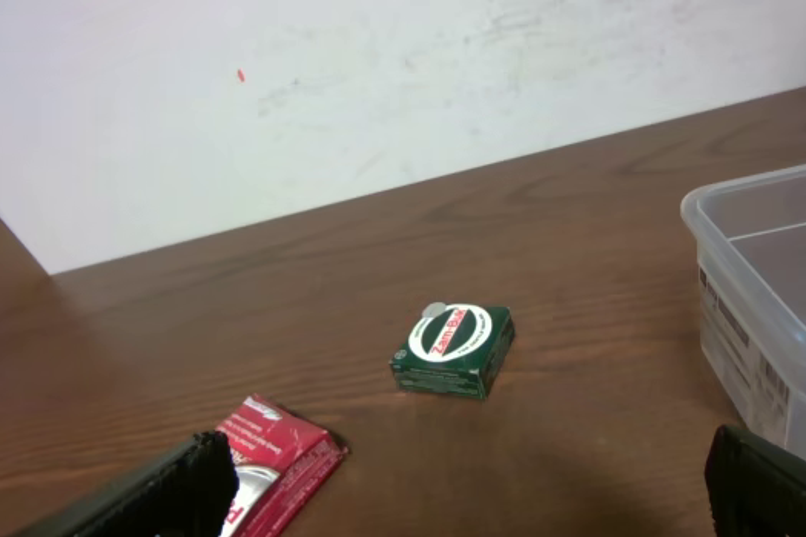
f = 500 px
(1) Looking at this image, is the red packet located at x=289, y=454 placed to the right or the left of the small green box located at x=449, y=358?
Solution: left
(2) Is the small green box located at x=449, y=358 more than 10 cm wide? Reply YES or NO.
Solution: NO
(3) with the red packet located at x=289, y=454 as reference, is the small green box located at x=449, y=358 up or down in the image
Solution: up
